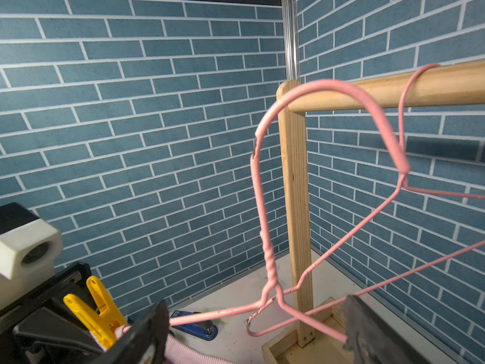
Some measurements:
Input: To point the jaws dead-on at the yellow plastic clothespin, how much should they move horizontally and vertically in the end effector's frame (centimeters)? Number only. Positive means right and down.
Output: -11.9, +7.3
